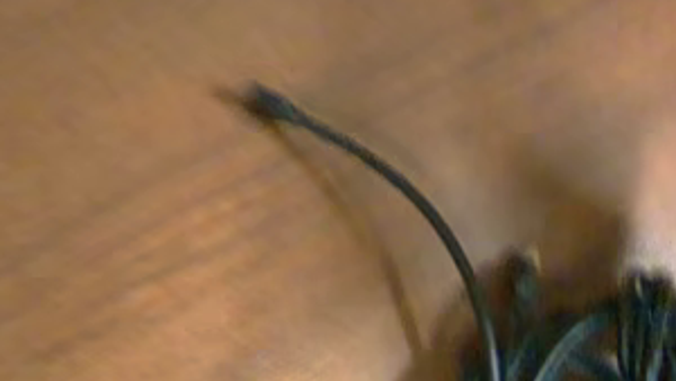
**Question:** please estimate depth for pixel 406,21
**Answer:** Looks like 15.6 inches.

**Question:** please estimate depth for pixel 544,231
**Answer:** Looks like 15.4 inches.

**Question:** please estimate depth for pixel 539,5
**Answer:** Looks like 17.0 inches.

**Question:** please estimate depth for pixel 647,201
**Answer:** Looks like 16.5 inches.

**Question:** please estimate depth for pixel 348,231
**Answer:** Looks like 13.7 inches.

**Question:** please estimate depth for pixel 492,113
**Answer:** Looks like 15.7 inches.

